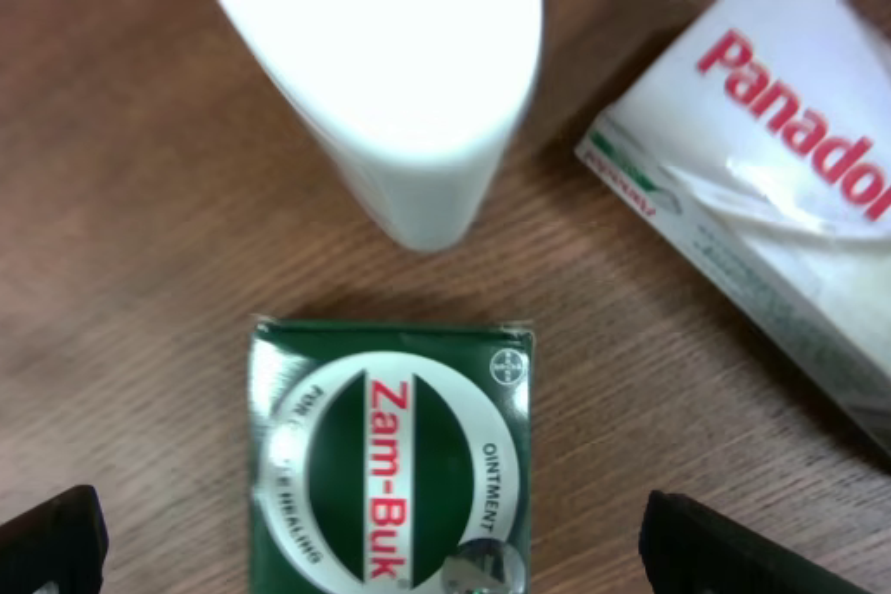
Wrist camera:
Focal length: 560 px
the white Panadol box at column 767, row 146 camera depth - 11 cm
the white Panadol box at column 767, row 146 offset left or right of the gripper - Right 8 cm
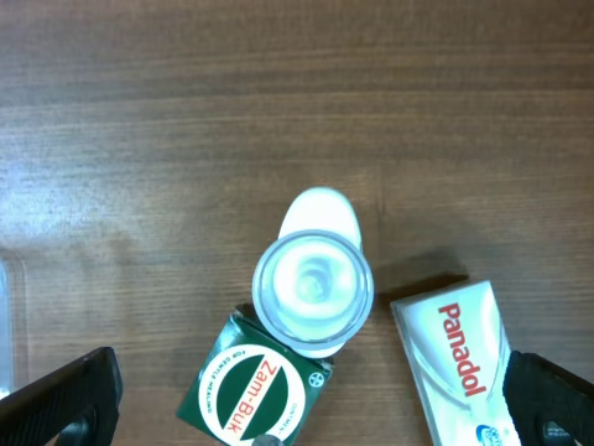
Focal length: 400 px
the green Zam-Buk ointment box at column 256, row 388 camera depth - 21 cm
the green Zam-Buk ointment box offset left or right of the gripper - Left 3 cm
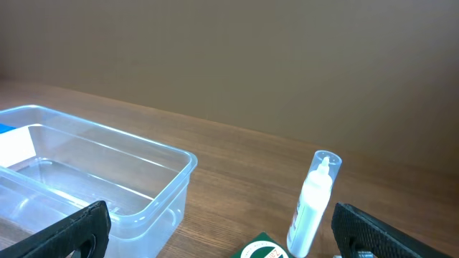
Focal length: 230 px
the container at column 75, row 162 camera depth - 40 cm
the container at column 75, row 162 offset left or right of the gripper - Left 26 cm
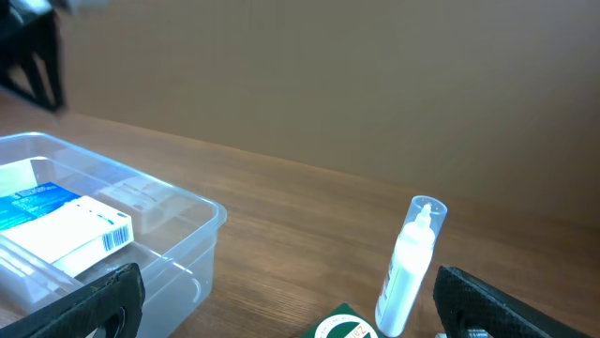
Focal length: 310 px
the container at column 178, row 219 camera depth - 35 cm
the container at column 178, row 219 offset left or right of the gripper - Left 14 cm
